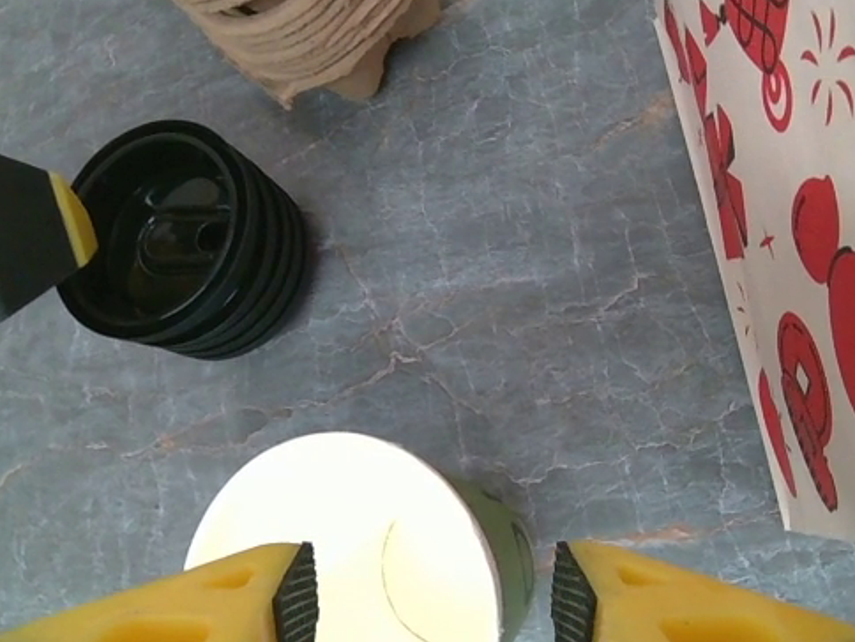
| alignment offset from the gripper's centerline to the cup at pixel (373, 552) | left: 0.023m; down: 0.129m |
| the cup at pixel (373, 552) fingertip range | 0.187m |
